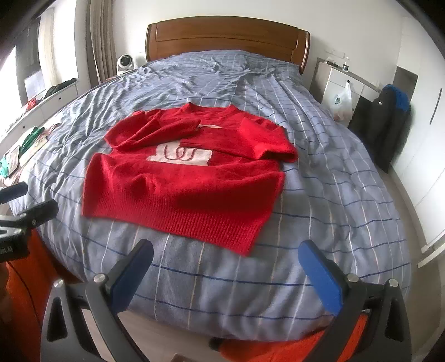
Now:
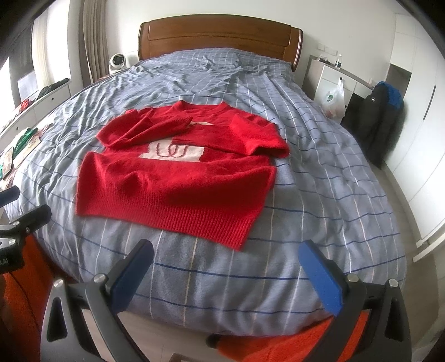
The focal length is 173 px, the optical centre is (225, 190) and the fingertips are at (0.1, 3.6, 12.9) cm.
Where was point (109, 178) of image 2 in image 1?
[116, 180]
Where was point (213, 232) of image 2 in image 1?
[221, 237]
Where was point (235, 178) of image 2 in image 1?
[243, 183]
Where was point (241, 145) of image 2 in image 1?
[250, 149]
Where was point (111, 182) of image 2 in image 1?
[118, 184]
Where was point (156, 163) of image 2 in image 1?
[164, 166]
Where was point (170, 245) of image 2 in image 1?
[176, 249]
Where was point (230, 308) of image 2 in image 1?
[236, 313]
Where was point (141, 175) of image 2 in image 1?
[148, 178]
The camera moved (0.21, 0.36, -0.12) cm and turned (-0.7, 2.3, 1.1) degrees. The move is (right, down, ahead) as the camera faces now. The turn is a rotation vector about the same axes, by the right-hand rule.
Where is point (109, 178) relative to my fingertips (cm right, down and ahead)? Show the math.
In image 1: (116, 180)
Lens distortion: too large to triangulate
Depth by eye: about 21.3 cm
Right of the camera: about -17.2 cm
Down from the camera: about -1.8 cm
Offset = (right, down, depth) - fingertips = (-17.2, -1.8, 21.3) - (0.1, 3.6, 12.9) = (-17.3, -5.4, 8.4) cm
Between the fingers? no
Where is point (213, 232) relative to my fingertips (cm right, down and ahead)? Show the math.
In image 1: (221, 237)
Lens distortion: small
Corrected for the turn = (221, 237) rotated by (0.7, -2.3, -1.1) degrees = (215, 235)
Parallax in y = 235 - 232 = 3 px, too small to triangulate
Depth by eye: about 20.2 cm
Right of the camera = (x - centre x) * depth / focal length = (213 - 225) * 20.2 / 173 = -1.4 cm
Down from the camera = (y - centre y) * depth / focal length = (232 - 190) * 20.2 / 173 = 4.9 cm
Offset = (right, down, depth) - fingertips = (-1.4, 4.9, 20.2) - (0.1, 3.6, 12.9) = (-1.5, 1.3, 7.3) cm
Between the fingers? no
